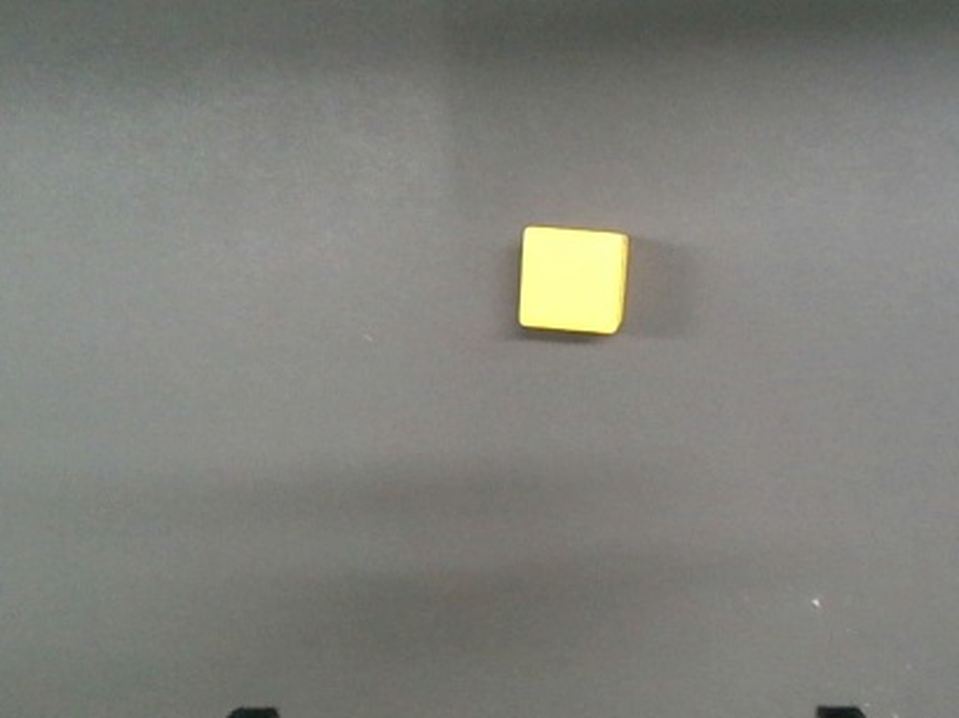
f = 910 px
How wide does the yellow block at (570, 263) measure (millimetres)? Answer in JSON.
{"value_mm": 53}
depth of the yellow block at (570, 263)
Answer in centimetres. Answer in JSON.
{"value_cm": 45.6}
